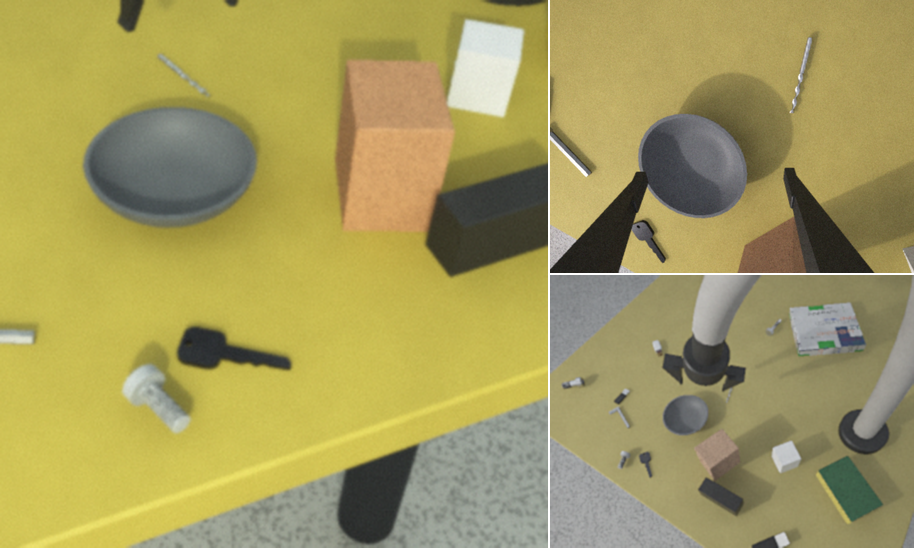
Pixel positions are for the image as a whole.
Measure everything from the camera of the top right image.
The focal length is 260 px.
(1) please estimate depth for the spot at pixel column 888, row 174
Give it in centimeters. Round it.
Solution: 21 cm.
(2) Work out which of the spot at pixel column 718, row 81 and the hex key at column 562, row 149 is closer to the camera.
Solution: The spot at pixel column 718, row 81.
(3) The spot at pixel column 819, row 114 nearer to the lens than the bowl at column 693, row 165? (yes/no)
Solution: Yes.
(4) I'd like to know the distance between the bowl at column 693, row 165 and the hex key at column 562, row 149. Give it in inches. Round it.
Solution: 5 in.
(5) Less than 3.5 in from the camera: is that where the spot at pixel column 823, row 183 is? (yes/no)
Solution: No.
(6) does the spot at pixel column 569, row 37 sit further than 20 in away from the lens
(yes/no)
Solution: No.
